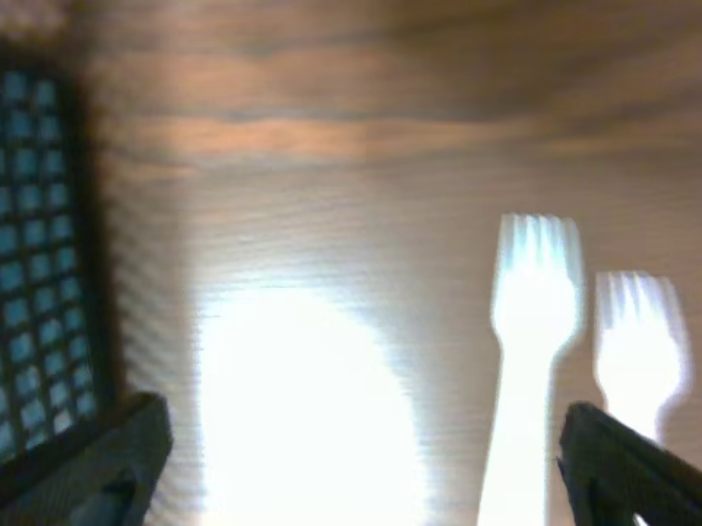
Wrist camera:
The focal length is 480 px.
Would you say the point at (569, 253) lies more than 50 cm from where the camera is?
No.

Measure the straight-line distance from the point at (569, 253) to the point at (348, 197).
Around 9.3 cm.

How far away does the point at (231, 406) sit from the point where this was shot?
Around 21.7 cm.

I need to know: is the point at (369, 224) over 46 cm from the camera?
No.

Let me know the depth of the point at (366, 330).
Around 20.4 cm.

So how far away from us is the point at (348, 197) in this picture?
Around 19.4 cm.

